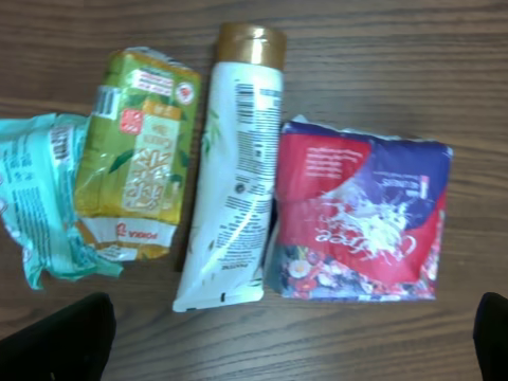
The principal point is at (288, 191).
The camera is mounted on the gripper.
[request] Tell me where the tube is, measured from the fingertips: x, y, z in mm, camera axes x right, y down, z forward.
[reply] (-49, 34, 166)
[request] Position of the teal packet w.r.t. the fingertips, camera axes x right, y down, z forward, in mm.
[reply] (-175, -64, 139)
